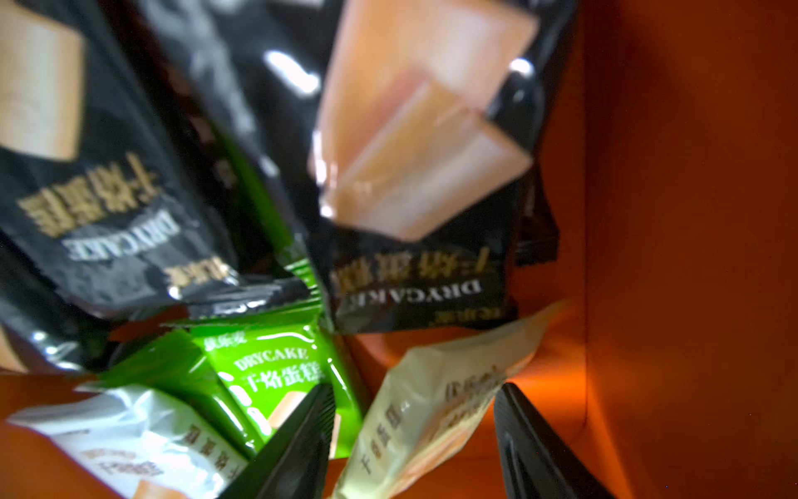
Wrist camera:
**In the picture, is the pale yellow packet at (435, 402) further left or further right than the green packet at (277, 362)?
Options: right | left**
right

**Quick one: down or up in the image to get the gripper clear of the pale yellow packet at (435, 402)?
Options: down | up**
down

